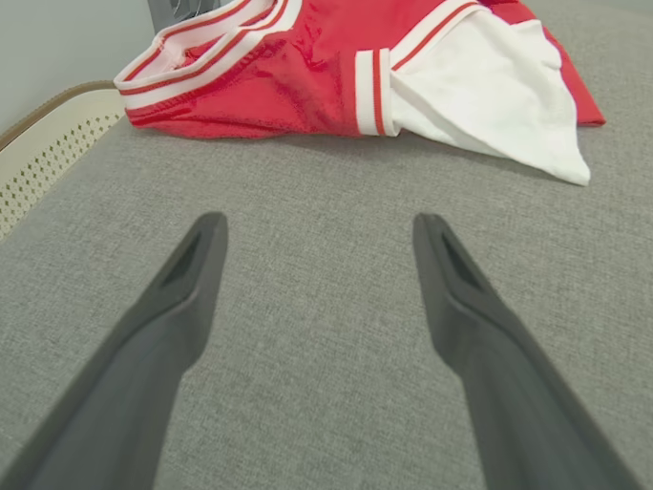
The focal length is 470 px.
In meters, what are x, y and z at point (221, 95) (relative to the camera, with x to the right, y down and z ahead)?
(-0.060, -0.086, 0.258)

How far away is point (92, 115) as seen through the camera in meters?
0.625

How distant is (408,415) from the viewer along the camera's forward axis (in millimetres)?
188

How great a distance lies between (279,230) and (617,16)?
35.9cm

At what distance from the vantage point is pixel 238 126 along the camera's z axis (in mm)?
257

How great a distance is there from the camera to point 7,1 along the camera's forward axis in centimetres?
48.2

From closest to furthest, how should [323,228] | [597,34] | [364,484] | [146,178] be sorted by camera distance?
1. [364,484]
2. [323,228]
3. [146,178]
4. [597,34]

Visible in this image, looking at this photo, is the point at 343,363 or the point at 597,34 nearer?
the point at 343,363

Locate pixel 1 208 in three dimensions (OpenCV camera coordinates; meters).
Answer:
(-0.396, -0.043, 0.541)

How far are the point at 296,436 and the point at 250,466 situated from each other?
0.79 inches

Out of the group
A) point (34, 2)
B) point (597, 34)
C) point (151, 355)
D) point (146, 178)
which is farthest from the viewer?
point (34, 2)

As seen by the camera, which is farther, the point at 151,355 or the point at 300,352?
the point at 300,352

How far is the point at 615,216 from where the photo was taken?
0.239m

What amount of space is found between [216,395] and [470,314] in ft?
0.448

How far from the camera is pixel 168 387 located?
76 millimetres

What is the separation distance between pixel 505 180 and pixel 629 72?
160mm

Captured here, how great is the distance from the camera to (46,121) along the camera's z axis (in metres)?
0.578

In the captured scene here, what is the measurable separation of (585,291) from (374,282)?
0.309ft

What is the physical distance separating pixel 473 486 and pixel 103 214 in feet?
0.676

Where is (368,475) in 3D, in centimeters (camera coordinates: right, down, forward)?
(1.6, 8.4, 18.0)

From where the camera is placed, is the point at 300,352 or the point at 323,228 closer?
the point at 300,352

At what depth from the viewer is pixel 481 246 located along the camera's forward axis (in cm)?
22.5

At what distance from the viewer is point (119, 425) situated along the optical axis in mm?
64
